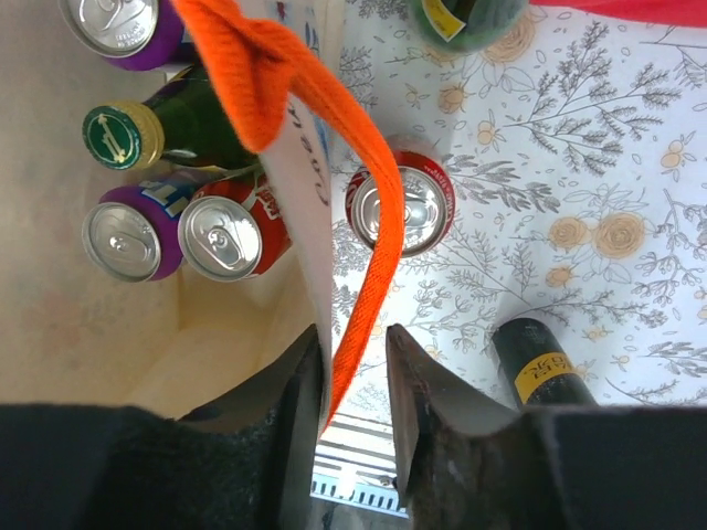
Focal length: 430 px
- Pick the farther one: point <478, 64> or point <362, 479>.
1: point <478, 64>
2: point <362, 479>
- 2
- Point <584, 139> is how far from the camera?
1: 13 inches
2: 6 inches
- 1
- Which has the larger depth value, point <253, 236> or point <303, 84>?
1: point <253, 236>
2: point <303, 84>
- 1
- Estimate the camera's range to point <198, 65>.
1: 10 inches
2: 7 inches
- 1
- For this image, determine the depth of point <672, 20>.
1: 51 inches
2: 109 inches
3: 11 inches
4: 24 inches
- 3
